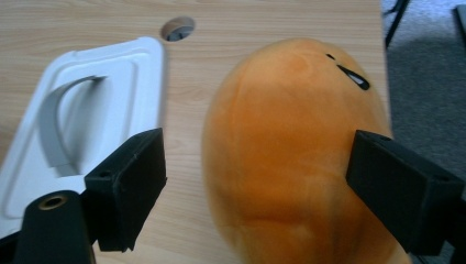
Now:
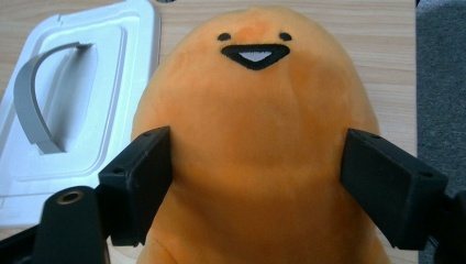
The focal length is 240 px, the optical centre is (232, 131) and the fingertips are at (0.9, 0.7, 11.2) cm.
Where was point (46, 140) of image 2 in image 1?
[64, 163]
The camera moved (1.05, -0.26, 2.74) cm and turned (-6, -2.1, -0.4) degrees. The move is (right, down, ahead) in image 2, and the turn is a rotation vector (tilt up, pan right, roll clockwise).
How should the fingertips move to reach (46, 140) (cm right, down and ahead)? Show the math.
Match in image 1: (64, 163)
Lens distortion: small
Without the rotation = (64, 163) rotated by (6, 2.1, 0.4) degrees = (78, 136)
Parallax in x = 78 - 46 = 32 px
Pixels from centre = 78 - 232 = -154 px
Depth = (focal length * move right - pixels from centre * move ahead) / parallax = (240 * 1.05 - (-154) * 2.74) / 32 = (252 - (-421.96)) / 32 = 673.96 / 32 = 21.1 cm
Right of the camera = (x - centre x) * depth / focal length = (46 - 232) * 21.1 / 240 = -16.4 cm
Down from the camera = (y - centre y) * depth / focal length = (140 - 131) * 21.1 / 240 = 0.8 cm
Offset = (right, down, depth) - fingertips = (-16.4, 0.8, 21.1) - (0.9, 0.7, 11.2) = (-17.3, 0.1, 9.9) cm
Between the fingers? no
